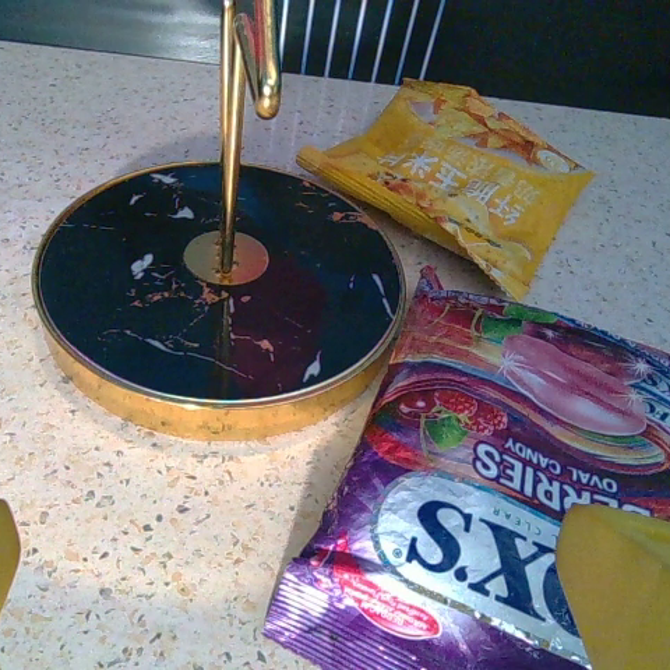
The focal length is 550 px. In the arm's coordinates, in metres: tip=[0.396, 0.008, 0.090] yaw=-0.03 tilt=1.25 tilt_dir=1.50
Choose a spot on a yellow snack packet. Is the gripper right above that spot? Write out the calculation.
Yellow snack packet: pixel (447, 164)
Spot straight below the gripper: (251, 655)
Offset right in the picture ≈ 0.096 m
Offset up in the picture ≈ 0.242 m
Picture right, in the arm's axes = (cos(yaw), sin(yaw)) = (cos(-0.03), sin(-0.03)) = (1.000, -0.030)
Picture up, in the arm's axes = (-sin(yaw), cos(yaw)) = (0.030, 1.000)
Move = offset right × picture right + offset up × picture up = 0.096 × (1.000, -0.030) + 0.242 × (0.030, 1.000) = (0.103, 0.239) m
New position = tip + move = (0.396, 0.008) + (0.103, 0.239) = (0.499, 0.247) m
Distance to move = √(0.103² + 0.239²) = 0.260 m
Lined up (within 0.02 m)? 0.260 ≥ 0.02, so no
